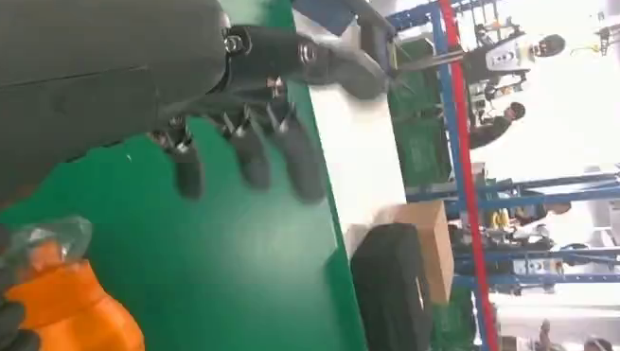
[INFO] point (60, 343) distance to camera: 8 in
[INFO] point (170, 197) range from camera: 15 in
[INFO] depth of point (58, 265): 9 in
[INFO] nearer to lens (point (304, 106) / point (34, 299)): point (34, 299)
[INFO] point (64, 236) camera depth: 9 in
